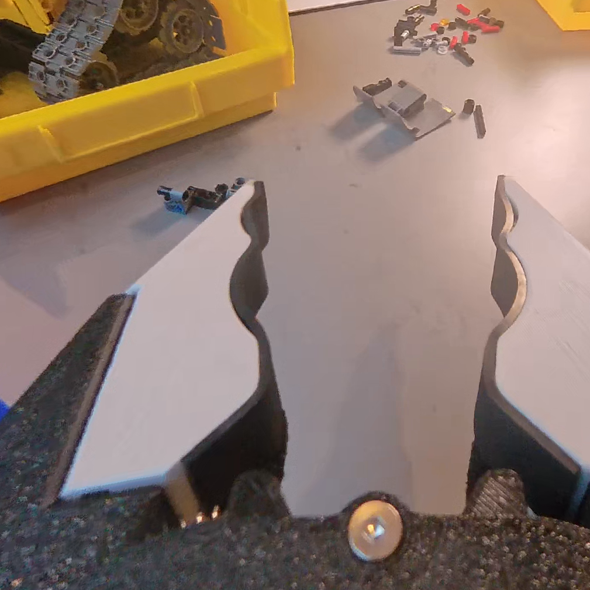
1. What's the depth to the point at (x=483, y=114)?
about 30.1 centimeters
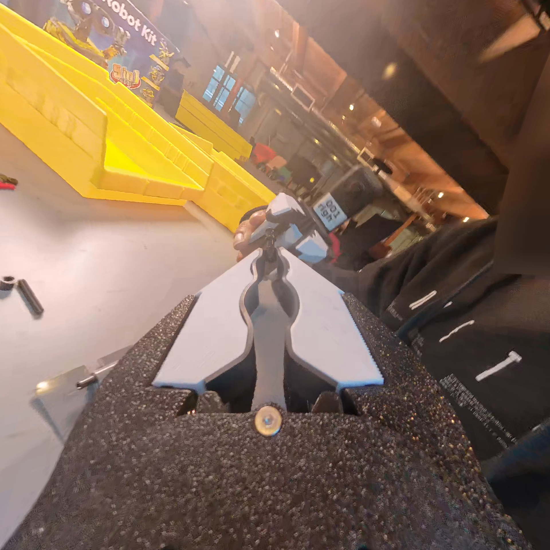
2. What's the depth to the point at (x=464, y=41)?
about 264.8 centimeters
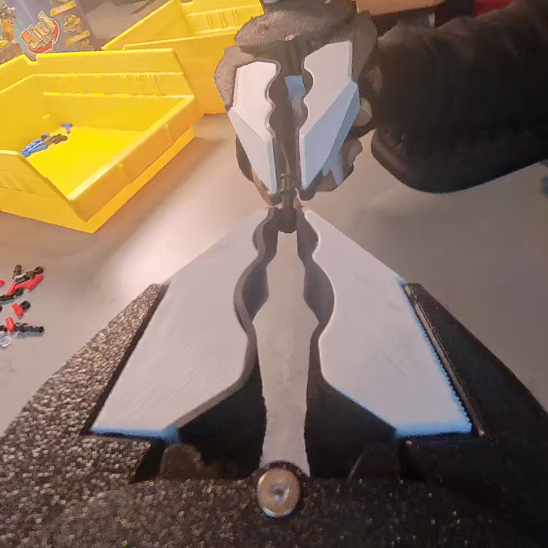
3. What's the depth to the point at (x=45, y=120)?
about 57.3 centimeters
